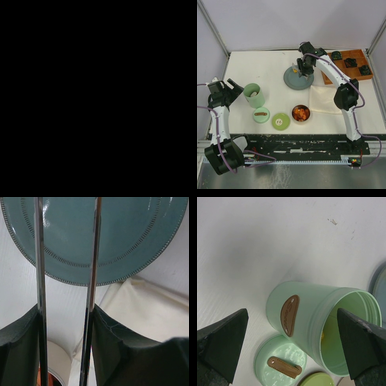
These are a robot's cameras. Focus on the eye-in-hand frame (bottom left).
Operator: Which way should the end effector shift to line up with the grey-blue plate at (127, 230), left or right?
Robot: right
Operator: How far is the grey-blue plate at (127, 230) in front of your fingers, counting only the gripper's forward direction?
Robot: 114 mm
